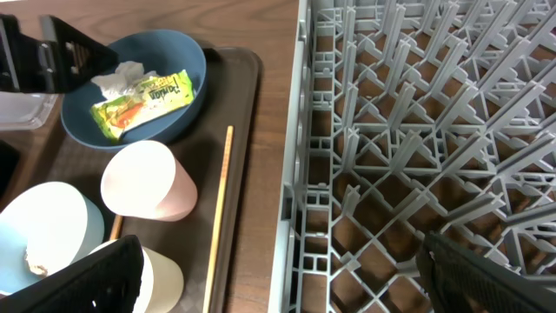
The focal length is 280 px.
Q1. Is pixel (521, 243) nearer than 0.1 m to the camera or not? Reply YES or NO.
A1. NO

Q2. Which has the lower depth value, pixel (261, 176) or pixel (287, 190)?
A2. pixel (287, 190)

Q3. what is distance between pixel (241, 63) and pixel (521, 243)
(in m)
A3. 0.397

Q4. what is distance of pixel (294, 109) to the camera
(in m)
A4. 0.260

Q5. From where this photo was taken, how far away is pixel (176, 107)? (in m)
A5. 0.389

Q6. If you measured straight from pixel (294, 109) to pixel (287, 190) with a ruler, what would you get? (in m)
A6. 0.076

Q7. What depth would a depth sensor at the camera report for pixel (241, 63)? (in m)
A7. 0.425

